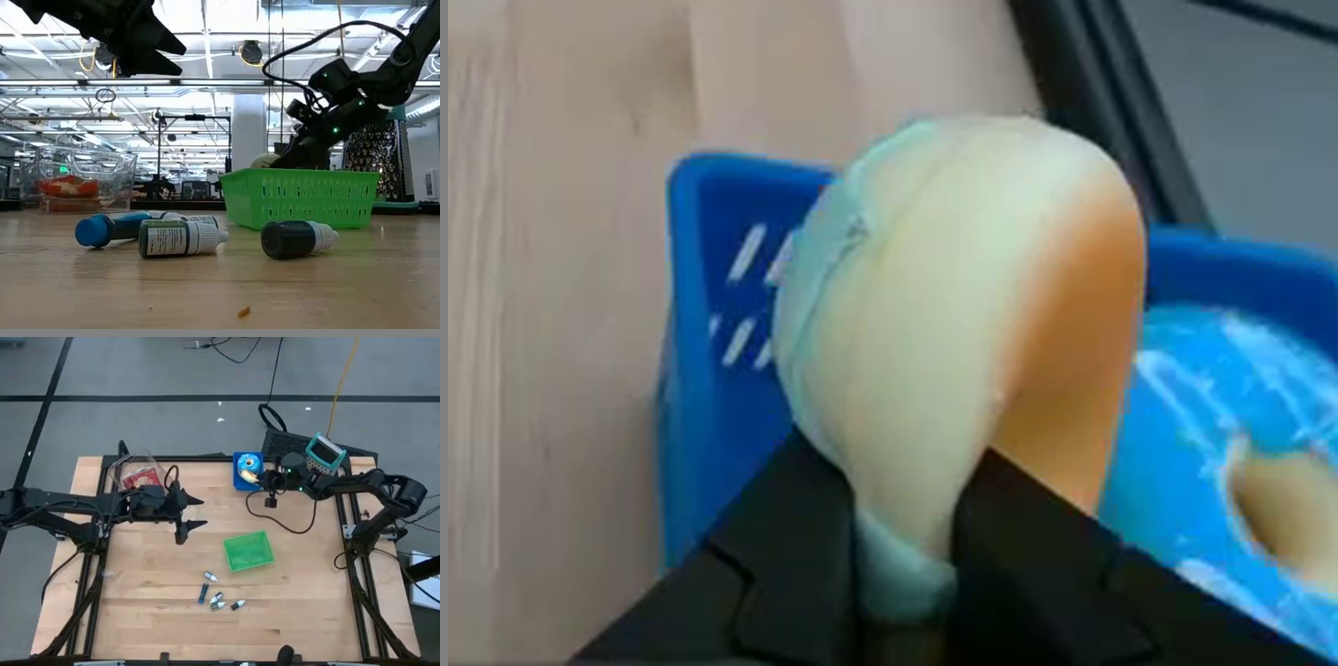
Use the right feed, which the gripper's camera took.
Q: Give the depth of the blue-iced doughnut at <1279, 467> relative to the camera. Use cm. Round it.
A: 18 centimeters.
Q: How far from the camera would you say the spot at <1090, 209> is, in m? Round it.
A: 0.11 meters.
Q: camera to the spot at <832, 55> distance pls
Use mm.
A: 302 millimeters.
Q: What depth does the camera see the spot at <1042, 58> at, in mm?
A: 334 millimeters.
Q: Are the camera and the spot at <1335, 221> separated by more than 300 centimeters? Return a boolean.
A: False
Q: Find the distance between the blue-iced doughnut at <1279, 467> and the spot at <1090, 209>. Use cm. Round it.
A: 9 centimeters.
